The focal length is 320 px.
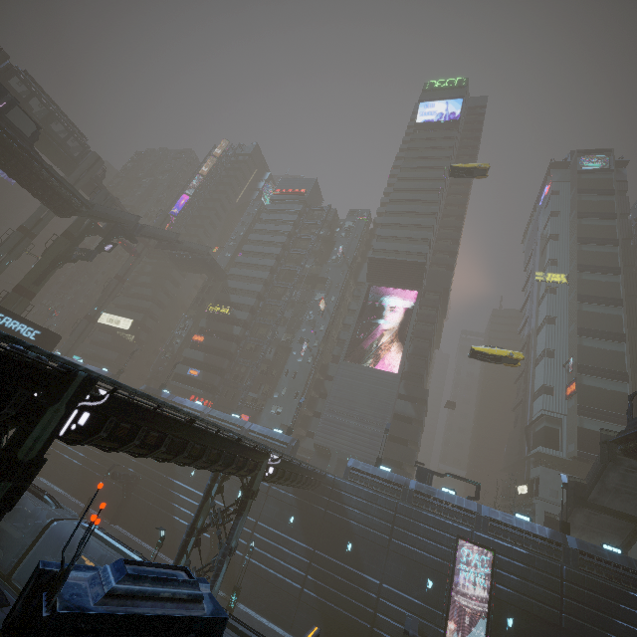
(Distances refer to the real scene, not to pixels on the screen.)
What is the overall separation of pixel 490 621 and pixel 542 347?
40032 mm

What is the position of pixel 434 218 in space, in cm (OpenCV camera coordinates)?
(1964, -1694, 5394)

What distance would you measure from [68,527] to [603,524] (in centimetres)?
4183

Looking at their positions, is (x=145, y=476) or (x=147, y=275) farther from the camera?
(x=147, y=275)

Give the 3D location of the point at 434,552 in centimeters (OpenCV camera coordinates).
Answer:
(932, 1885, 2561)

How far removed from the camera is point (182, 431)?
40.5 ft

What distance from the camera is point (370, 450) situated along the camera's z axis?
4103 cm

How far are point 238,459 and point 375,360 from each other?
2098 inches

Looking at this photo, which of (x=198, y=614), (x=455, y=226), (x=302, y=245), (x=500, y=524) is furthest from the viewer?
(x=302, y=245)

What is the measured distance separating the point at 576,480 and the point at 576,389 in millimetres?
18004

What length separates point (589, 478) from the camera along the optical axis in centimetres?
2767

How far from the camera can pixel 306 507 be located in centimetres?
2972

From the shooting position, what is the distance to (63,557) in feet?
14.7

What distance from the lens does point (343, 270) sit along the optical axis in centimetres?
5941

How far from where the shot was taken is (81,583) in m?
4.68

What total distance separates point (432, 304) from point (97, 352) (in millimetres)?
65102

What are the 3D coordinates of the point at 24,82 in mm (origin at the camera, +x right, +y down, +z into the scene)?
(-41814, -33607, 45281)

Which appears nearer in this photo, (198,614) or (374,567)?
(198,614)

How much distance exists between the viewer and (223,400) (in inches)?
2052

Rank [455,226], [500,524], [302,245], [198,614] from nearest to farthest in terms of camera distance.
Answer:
1. [198,614]
2. [500,524]
3. [455,226]
4. [302,245]

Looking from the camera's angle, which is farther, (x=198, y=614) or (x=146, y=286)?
(x=146, y=286)

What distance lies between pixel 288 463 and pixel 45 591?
1835 centimetres

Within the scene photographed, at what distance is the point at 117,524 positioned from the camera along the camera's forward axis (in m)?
33.8
